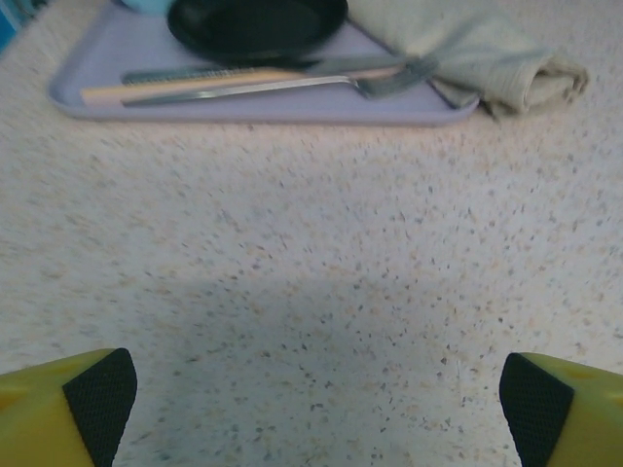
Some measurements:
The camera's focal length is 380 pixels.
Q: For this image, determine the depth of the surface at column 262, row 149. Answer in mm.
A: 249
Q: Next: the surface at column 450, row 235 or the surface at column 190, row 66, which is closer to the camera?
A: surface at column 450, row 235
Q: Which of the surface at column 570, row 184 and the surface at column 356, row 37 is at the greater distance from the camera?
A: surface at column 356, row 37
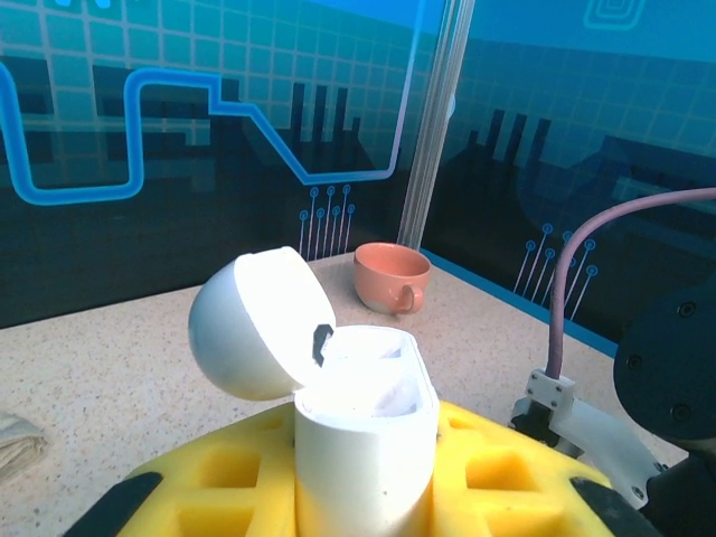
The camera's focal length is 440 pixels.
Q: For this image, determine the depth of the surface at column 244, row 150. Answer in mm.
A: 622
Q: Next: the surface at column 24, row 328 or the surface at column 376, row 222, which is closer to the camera?
A: surface at column 24, row 328
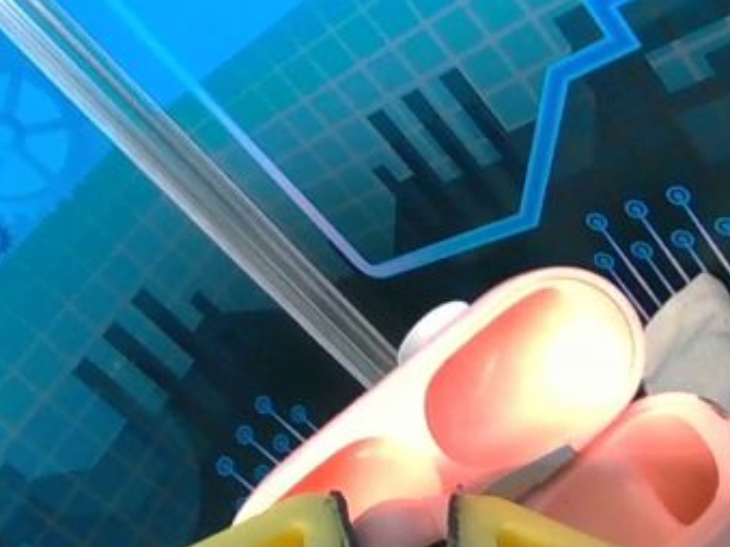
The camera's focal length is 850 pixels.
Q: For this image, determine the depth of the surface at column 203, row 528. Answer in mm.
A: 792
Q: Next: the surface at column 685, row 408 or the surface at column 328, row 233, which is closer to the camera?
A: surface at column 685, row 408
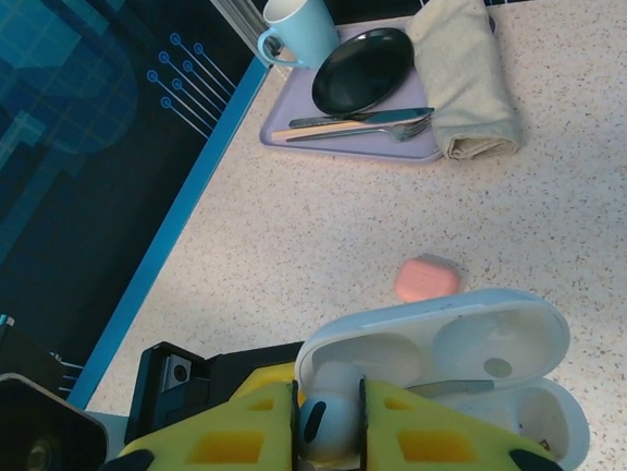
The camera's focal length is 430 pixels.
Q: For this image, determine the depth of the surface at column 621, row 86. Answer in mm.
A: 408
Q: Next: the surface at column 261, row 74 or the surface at column 45, row 149, which is closer to the camera?
A: surface at column 45, row 149
